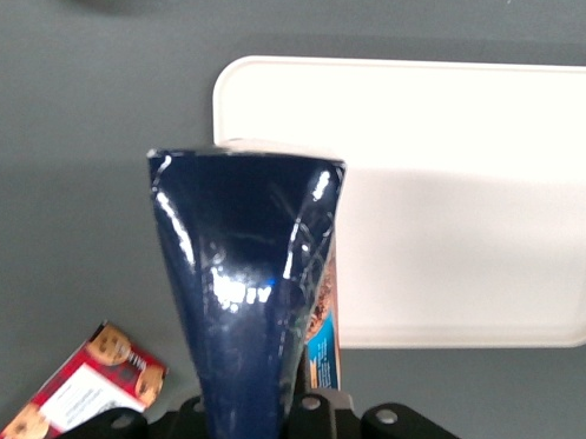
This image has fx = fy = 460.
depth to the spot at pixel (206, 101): 32.5 centimetres
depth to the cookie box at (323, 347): 16.4 centimetres
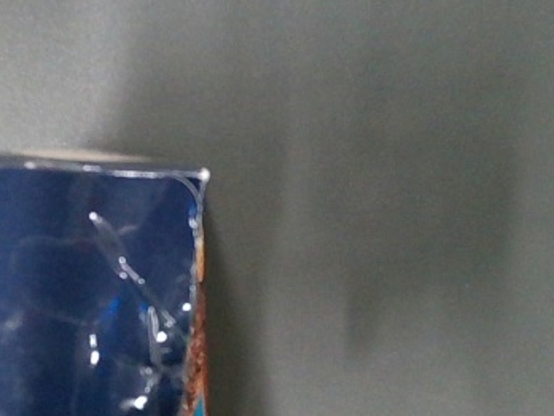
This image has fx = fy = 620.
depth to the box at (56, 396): 9.4 centimetres
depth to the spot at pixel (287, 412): 20.4 centimetres
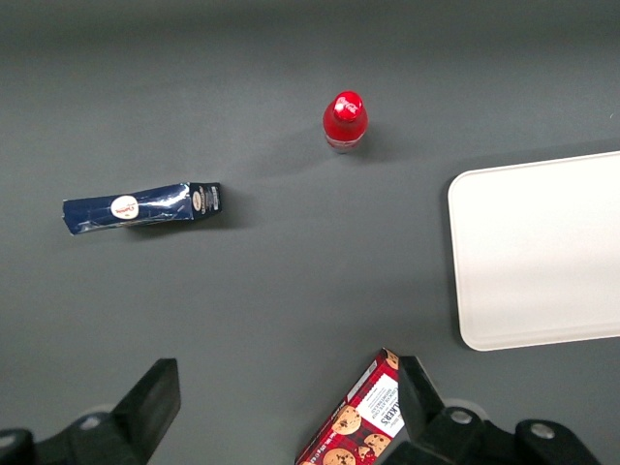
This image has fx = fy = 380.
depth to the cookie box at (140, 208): 42.4 centimetres
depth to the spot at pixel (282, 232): 55.1 centimetres
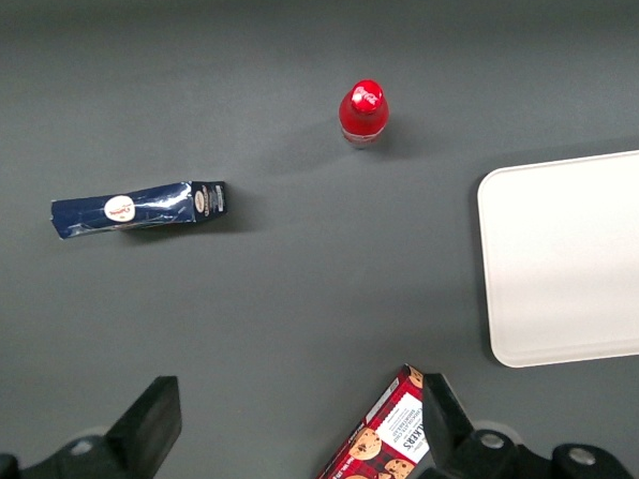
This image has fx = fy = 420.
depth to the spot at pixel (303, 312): 55.9 centimetres
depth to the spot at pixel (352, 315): 55.6 centimetres
